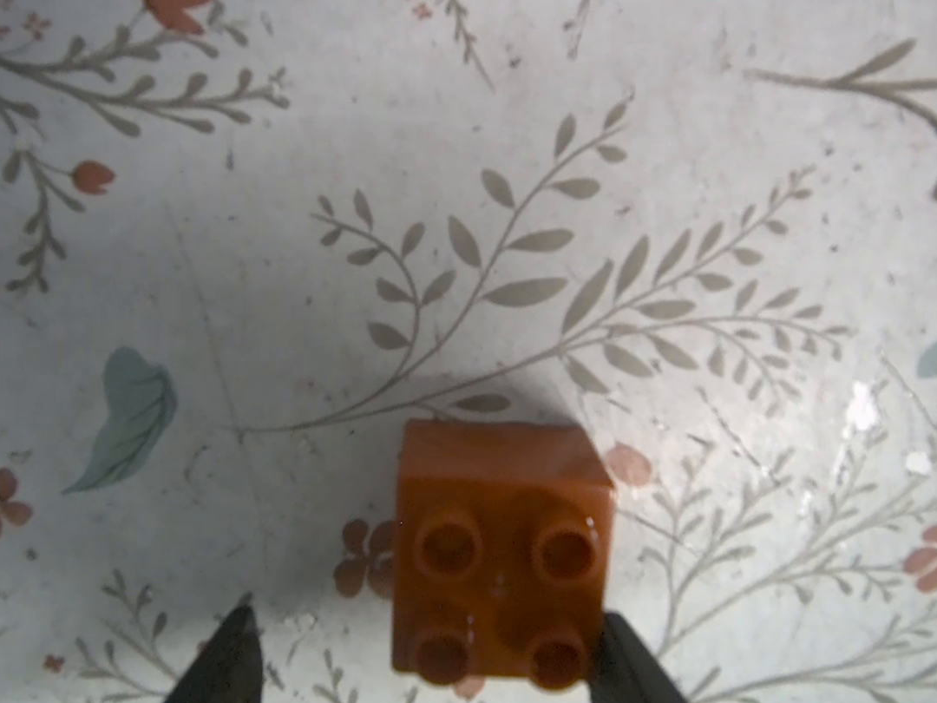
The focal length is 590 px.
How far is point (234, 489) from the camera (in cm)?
10.3
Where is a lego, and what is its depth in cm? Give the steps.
Pixel: (503, 491)
Edges: (393, 549), (607, 560)
Apparent size = √((607 - 393)² + (560 - 549)²) = 214 px
Actual size ≈ 2.9 cm
Depth = focal length × actual size / apparent size = 590 × 2.9 / 214 = 8.0 cm
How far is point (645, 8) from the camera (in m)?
0.088
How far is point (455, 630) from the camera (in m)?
0.081
